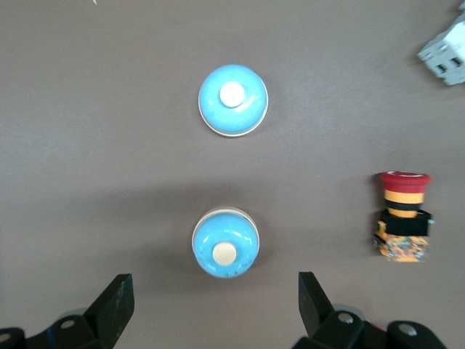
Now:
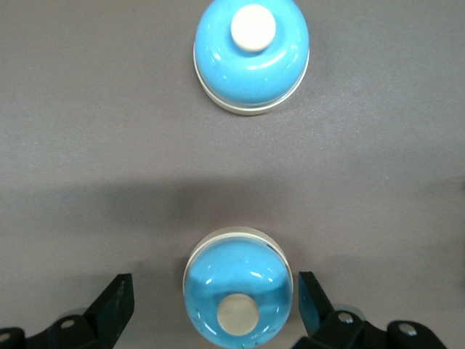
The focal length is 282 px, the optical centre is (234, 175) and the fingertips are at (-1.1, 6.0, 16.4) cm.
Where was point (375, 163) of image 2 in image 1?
[311, 167]
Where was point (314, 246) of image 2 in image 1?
[274, 219]
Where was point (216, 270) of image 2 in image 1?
[212, 231]
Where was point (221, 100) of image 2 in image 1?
[215, 130]
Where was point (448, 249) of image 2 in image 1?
[356, 219]
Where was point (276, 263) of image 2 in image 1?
[248, 227]
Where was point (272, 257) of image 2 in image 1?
[246, 224]
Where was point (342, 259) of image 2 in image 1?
[291, 227]
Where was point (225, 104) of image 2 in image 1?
[218, 132]
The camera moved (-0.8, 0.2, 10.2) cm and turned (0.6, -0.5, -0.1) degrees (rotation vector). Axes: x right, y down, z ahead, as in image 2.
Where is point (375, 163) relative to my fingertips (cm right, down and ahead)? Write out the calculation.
In image 1: (311, 167)
Lens distortion: small
Corrected for the turn = (311, 167) rotated by (-0.6, 0.5, 0.1) degrees = (314, 170)
Parallax in x = 314 - 375 = -61 px
Pixels from centre = 314 - 234 = 80 px
Depth = (focal length · move right - pixels from centre · move ahead) / parallax = (282 · (-0.8) - 80 · 10.2) / (-61) = (-225.6 - 816) / (-61) = -1041.6 / (-61) = 17.1 cm
Right of the camera = (x - centre x) · depth / focal length = (375 - 234) · 17.1 / 282 = 8.6 cm
Down from the camera = (y - centre y) · depth / focal length = (163 - 175) · 17.1 / 282 = -0.7 cm
Offset = (right, down, depth) - fingertips = (8.6, -0.7, 17.1) - (-1.1, 6.0, 16.4) = (9.7, -6.7, 0.7) cm
Is that point where the fingertips would close? no
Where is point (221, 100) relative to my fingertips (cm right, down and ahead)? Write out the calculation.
In image 1: (215, 130)
Lens distortion: small
Corrected for the turn = (215, 130) rotated by (-0.6, 0.5, 0.1) degrees = (218, 133)
Parallax in y = 133 - 100 = 33 px
Pixels from centre = 133 - 175 = -42 px
Depth = (focal length · move down - pixels from centre · move ahead) / parallax = (282 · 0.2 - (-42) · 10.2) / 33 = (56.4 - (-428.4)) / 33 = 484.8 / 33 = 14.7 cm
Right of the camera = (x - centre x) · depth / focal length = (221 - 234) · 14.7 / 282 = -0.7 cm
Down from the camera = (y - centre y) · depth / focal length = (100 - 175) · 14.7 / 282 = -3.9 cm
Offset = (right, down, depth) - fingertips = (-0.7, -3.9, 14.7) - (-1.1, 6.0, 16.4) = (0.4, -9.9, -1.7) cm
Is that point where the fingertips would close? no
